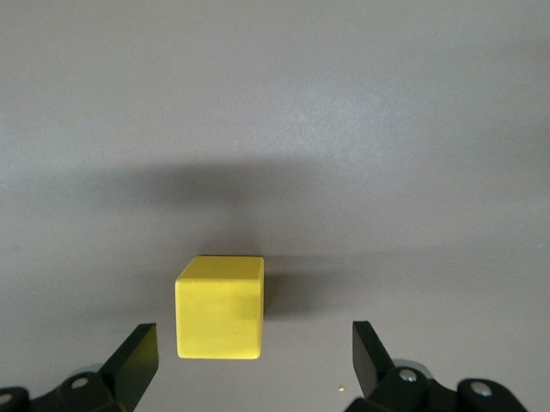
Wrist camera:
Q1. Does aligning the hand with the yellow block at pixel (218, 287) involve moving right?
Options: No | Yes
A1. No

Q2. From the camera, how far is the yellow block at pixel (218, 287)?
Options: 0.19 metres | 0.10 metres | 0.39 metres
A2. 0.19 metres

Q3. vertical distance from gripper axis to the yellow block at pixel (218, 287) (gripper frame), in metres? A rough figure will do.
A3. Up: 0.01 metres

